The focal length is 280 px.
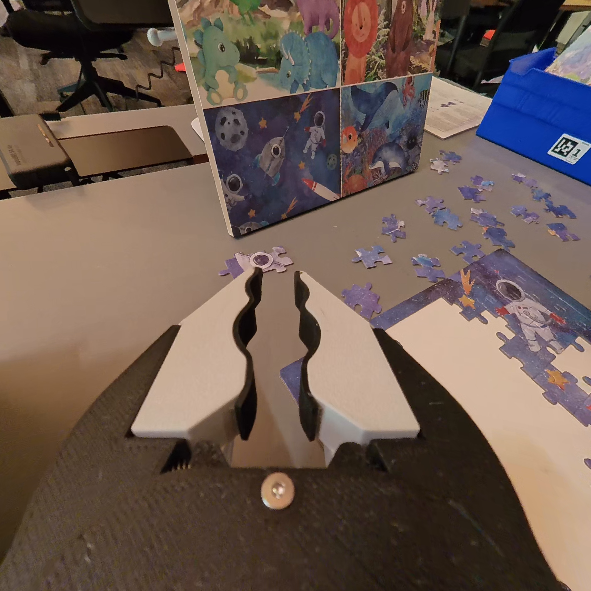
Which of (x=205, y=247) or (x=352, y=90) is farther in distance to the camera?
(x=352, y=90)

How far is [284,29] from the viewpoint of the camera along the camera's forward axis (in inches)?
9.20

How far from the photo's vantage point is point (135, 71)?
2.300m

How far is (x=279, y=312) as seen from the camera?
0.787 feet

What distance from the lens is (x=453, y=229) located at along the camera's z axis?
34.5cm

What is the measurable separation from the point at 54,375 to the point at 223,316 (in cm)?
17.1

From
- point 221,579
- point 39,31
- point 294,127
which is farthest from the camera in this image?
point 39,31

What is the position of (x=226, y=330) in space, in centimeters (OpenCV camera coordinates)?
(-2.4, 1.2, 9.2)

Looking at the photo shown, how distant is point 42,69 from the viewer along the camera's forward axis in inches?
82.29

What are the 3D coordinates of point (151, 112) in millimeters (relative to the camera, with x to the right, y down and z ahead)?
(-227, -286, 429)

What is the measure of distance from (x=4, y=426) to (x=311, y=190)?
1.050ft

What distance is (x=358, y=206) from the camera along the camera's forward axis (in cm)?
34.9

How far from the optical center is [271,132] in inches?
10.29

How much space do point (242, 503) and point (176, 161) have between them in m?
0.409

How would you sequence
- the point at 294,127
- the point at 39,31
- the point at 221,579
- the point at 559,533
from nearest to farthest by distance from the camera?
the point at 221,579 → the point at 559,533 → the point at 294,127 → the point at 39,31

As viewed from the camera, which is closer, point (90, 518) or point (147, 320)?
point (90, 518)

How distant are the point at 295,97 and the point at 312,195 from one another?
0.093 m

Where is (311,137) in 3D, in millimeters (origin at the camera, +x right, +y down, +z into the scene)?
(15, -162, 289)

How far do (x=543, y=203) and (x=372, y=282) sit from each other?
31.9cm

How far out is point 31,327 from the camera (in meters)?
0.200

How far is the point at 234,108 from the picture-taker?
0.767 ft

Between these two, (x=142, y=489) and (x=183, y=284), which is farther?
(x=183, y=284)

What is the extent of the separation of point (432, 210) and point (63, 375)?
411 millimetres
